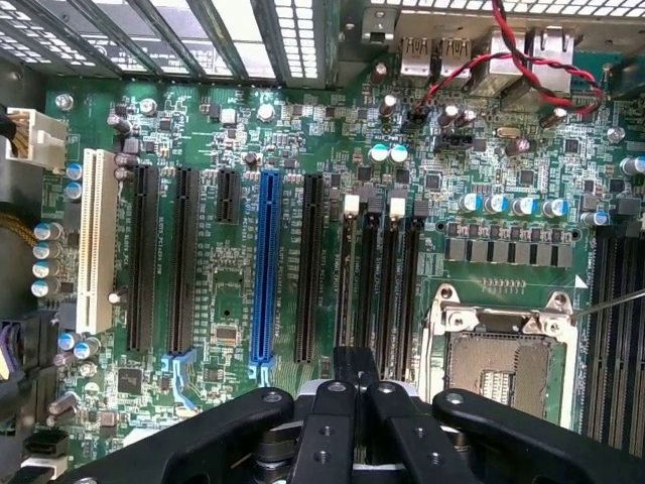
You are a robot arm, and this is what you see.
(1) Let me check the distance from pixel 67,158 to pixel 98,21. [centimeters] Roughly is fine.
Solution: Approx. 8 cm.
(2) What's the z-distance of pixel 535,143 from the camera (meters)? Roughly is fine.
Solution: Approx. 0.19 m.
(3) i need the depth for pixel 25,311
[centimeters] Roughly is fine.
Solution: Approx. 19 cm.
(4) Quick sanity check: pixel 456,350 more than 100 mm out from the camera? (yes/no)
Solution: Yes.
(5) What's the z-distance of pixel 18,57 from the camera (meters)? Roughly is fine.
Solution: Approx. 0.18 m.
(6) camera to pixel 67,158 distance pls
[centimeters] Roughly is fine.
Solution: Approx. 19 cm.
